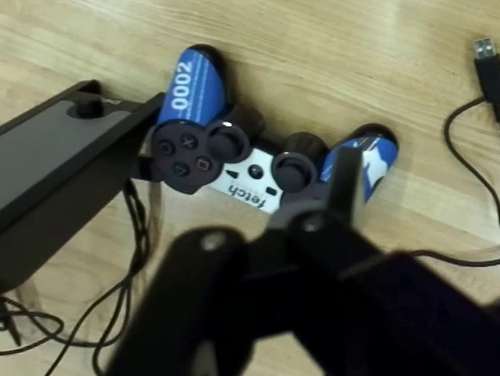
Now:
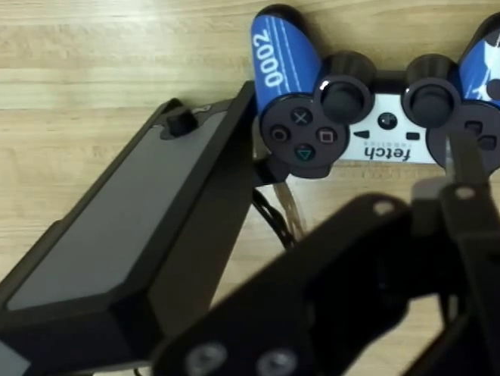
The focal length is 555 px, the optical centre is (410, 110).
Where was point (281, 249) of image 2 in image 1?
[133, 238]
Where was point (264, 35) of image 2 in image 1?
[188, 65]
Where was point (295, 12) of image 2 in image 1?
[221, 57]
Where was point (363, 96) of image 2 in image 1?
[242, 146]
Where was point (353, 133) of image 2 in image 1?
[225, 170]
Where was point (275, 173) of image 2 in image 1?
[153, 173]
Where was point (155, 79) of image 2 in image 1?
[86, 59]
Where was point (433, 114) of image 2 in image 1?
[291, 182]
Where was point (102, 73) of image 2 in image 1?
[43, 35]
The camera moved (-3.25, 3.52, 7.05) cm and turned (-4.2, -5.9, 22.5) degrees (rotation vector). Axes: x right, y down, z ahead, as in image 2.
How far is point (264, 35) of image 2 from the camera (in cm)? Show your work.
Same point in image 1: (188, 65)
Lens distortion: small
Corrected for the turn = (188, 65) rotated by (4.2, 5.9, -22.5) degrees = (242, 102)
Disparity in y = 102 − 35 = 67 px
Pixels from centre = 102 − 110 = -8 px
Depth = (focal length × move down − pixels from centre × move ahead) / disparity = (555 × 3.52 − (-8) × 7.05) / 67 = (1953.6 − (-56.4)) / 67 = 2010 / 67 = 30.0 cm
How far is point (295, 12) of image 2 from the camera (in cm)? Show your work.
Same point in image 1: (221, 57)
Lens distortion: small
Corrected for the turn = (221, 57) rotated by (4.2, 5.9, -22.5) degrees = (267, 83)
Disparity in y = 83 − 12 = 71 px
Pixels from centre = 83 − 110 = -27 px
Depth = (focal length × move down − pixels from centre × move ahead) / disparity = (555 × 3.52 − (-27) × 7.05) / 71 = (1953.6 − (-190.35)) / 71 = 2143.95 / 71 = 30.2 cm
